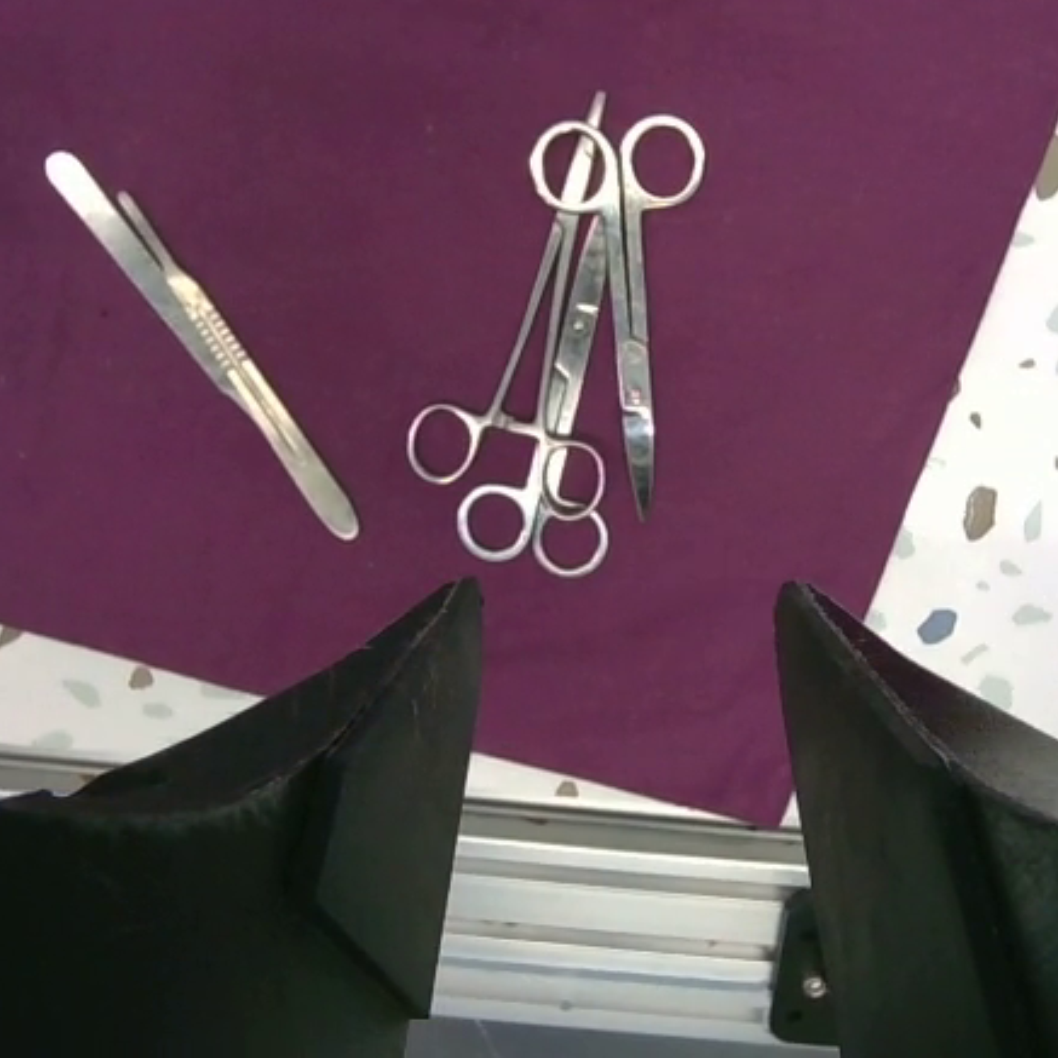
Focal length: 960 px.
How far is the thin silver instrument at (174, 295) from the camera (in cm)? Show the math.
Actual span ≈ 15.6 cm
Opposite edges: (60, 153), (359, 525)
Span in the image = √((359 - 60)² + (525 - 153)²) = 477 px
Depth = focal length × actual span / span in the image = 960 × 15.6 / 477 = 31.4 cm
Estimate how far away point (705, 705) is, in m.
0.36
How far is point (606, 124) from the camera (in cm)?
30.6
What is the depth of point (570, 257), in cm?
31.5
